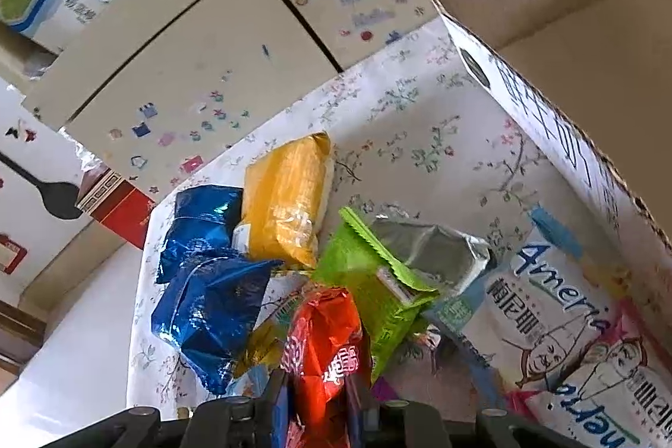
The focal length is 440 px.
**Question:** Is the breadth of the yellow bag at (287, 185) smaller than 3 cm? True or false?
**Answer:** false

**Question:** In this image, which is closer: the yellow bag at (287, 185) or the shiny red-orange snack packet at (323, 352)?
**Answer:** the shiny red-orange snack packet

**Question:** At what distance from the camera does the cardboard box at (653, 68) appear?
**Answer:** roughly 19.5 cm

